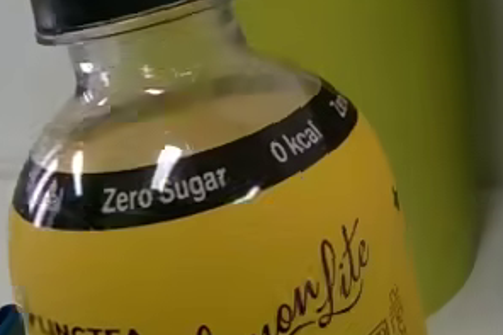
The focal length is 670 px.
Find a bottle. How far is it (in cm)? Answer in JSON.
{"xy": [223, 298], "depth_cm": 8.1}
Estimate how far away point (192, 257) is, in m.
0.081
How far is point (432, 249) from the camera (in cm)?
30.5
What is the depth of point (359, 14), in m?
0.247
